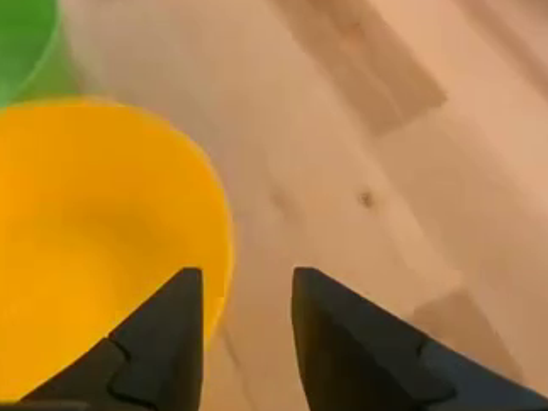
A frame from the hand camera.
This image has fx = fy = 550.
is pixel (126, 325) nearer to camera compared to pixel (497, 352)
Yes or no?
yes
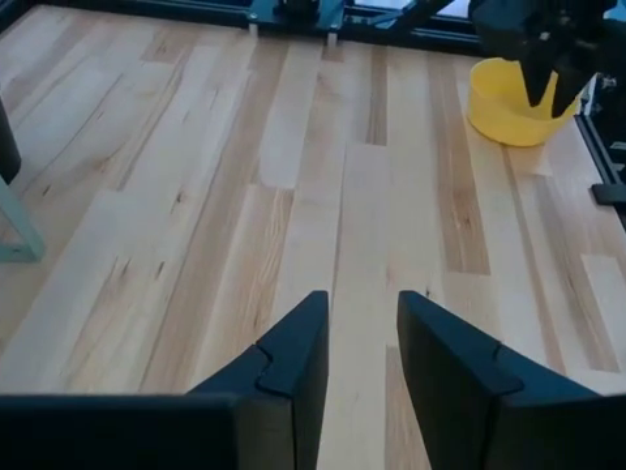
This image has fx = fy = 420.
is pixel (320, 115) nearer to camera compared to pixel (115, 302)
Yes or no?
no
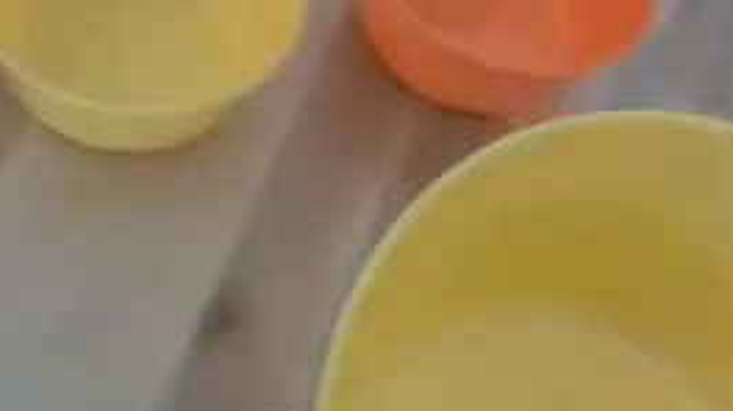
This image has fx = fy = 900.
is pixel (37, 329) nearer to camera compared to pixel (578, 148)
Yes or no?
no
